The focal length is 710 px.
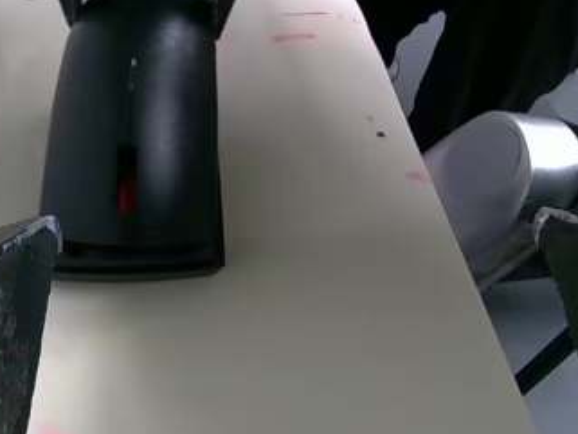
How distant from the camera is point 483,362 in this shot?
0.703ft

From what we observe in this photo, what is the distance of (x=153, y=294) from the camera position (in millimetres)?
219

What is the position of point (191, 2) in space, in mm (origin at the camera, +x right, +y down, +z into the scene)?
(-34, -74, 240)

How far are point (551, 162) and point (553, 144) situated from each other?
0.53 inches

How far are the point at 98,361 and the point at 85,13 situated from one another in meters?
0.116

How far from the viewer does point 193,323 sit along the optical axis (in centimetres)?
21.3

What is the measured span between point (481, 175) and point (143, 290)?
30.1 cm

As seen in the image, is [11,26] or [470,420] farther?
[11,26]

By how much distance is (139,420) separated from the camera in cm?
19.1

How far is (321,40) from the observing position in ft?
1.051

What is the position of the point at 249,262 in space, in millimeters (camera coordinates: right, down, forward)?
(-13, 14, 231)

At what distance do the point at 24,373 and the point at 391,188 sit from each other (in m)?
0.189

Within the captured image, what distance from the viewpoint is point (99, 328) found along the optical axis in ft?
0.687

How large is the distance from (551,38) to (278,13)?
0.685 metres

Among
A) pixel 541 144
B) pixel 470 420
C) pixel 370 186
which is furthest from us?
pixel 541 144

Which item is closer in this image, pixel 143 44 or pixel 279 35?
pixel 143 44

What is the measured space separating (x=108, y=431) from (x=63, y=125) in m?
0.096

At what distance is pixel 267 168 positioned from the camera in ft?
0.859

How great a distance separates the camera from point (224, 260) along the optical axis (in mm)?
229

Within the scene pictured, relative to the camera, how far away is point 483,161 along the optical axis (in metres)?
0.466

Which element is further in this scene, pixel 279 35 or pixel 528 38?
pixel 528 38

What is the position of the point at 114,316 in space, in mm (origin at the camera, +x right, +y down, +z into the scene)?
(-53, 30, 213)

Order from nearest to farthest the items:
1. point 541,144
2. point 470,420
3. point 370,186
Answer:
point 470,420, point 370,186, point 541,144
